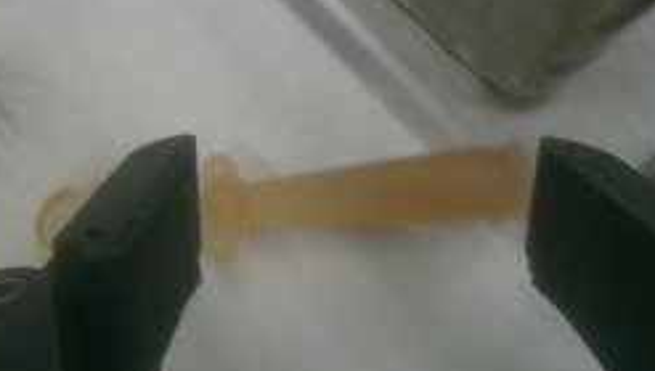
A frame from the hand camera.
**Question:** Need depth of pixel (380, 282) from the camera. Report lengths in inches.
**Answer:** about 6.0 inches

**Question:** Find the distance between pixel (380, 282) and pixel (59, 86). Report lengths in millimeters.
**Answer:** about 105 millimeters

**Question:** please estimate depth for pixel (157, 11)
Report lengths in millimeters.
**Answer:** about 164 millimeters

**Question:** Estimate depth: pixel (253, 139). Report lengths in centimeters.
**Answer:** about 15.8 centimeters

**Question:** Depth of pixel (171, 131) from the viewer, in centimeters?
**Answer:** about 15.8 centimeters

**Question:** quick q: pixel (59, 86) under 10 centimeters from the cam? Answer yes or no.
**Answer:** no

